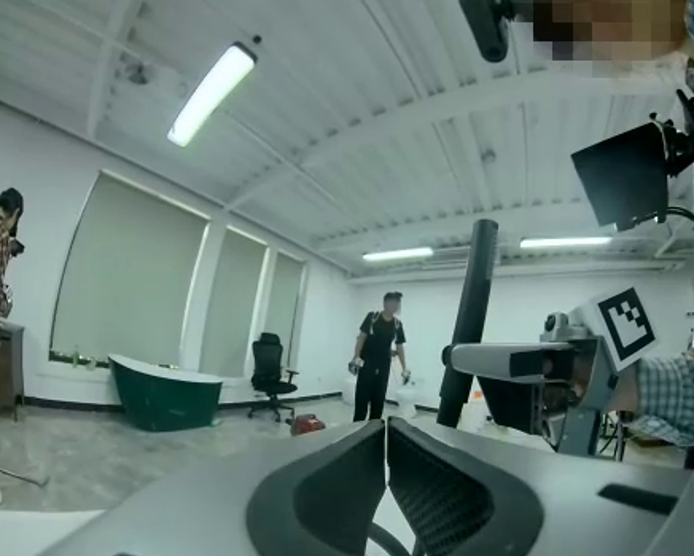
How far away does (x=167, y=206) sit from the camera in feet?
10.022

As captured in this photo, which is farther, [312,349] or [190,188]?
[312,349]

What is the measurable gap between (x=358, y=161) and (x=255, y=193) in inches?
57.05

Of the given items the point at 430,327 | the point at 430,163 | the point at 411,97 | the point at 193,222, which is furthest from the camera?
the point at 430,327

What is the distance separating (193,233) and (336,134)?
2581mm

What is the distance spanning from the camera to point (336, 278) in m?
5.480

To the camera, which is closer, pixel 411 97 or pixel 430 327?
pixel 411 97

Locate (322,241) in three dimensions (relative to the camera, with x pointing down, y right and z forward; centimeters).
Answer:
(-72.8, -49.2, 475.6)

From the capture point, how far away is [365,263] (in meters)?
5.481

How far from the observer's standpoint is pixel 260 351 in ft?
11.893

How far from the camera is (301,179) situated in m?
3.072

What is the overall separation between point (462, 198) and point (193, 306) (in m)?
4.091

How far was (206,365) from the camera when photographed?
3263mm

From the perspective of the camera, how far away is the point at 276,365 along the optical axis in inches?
147.52

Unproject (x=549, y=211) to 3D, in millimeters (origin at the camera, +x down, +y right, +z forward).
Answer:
(-942, 2624, 2464)

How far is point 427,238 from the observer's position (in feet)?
13.252

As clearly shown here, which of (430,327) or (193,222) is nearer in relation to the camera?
(193,222)

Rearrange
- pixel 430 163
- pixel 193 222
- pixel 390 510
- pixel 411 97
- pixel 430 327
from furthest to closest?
pixel 430 327, pixel 193 222, pixel 430 163, pixel 411 97, pixel 390 510

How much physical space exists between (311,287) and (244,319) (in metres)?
1.514

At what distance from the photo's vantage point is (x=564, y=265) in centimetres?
303.4

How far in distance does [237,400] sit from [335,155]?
3.729m

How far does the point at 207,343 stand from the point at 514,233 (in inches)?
197.45

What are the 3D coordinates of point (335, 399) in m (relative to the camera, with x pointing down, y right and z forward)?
(2.645, -0.304, 4.877)
